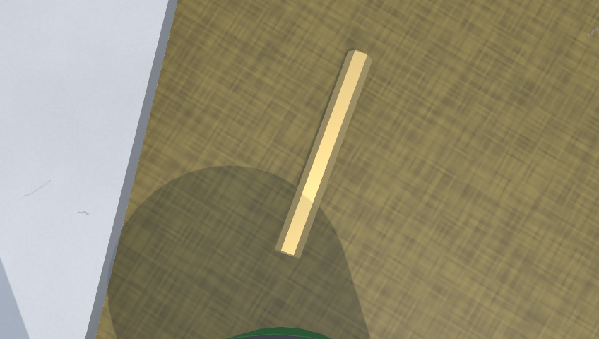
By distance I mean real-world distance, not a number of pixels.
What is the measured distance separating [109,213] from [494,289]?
11.2 centimetres

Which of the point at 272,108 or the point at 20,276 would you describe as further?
the point at 272,108

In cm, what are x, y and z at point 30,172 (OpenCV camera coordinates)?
(-7.5, 0.1, 25.1)

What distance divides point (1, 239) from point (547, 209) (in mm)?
157

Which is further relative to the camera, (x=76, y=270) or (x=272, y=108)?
(x=272, y=108)

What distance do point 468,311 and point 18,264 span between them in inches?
5.03

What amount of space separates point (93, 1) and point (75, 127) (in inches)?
1.47

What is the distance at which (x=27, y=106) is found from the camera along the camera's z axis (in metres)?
0.254

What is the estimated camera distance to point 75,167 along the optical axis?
9.90 inches

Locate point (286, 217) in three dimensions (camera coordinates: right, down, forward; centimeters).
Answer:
(-0.4, 1.4, 26.3)

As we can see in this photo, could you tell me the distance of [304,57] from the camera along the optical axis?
0.271m

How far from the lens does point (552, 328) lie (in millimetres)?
258

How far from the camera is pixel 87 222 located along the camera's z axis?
0.249 metres

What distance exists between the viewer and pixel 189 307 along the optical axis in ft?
0.847

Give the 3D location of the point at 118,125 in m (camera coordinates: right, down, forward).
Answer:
(-0.051, -0.013, 0.254)

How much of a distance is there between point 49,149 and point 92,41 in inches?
1.32

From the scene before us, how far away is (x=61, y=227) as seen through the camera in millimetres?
249

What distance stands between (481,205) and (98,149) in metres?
0.112

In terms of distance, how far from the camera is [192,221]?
10.33 inches

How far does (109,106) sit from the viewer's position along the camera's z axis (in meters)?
0.254
